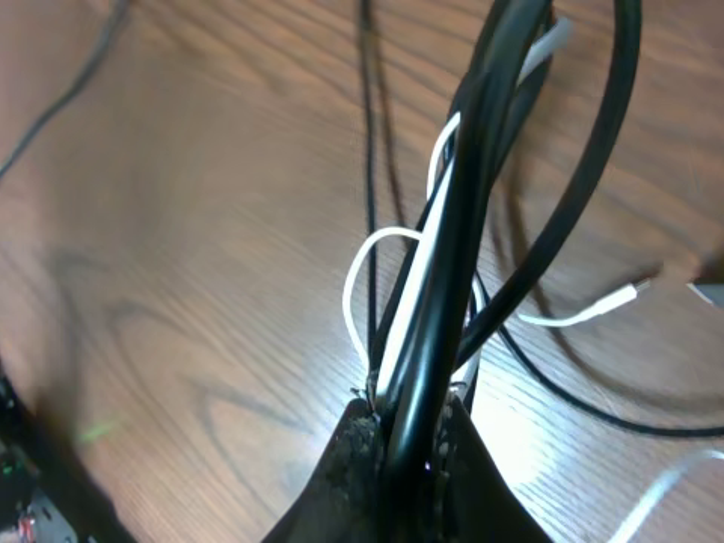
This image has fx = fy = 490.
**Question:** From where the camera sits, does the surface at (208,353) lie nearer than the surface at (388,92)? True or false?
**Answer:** False.

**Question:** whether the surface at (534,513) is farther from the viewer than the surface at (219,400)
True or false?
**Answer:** False.

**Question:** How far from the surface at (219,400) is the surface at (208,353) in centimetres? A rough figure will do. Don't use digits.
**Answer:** Three centimetres.

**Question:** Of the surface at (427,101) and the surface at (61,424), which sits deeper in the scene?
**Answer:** The surface at (61,424).

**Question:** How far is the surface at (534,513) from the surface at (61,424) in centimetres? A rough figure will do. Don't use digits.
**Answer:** Forty-three centimetres.

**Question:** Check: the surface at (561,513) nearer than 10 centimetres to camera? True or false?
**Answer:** False.

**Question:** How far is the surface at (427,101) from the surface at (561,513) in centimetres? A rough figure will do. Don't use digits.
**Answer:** Twenty-two centimetres.

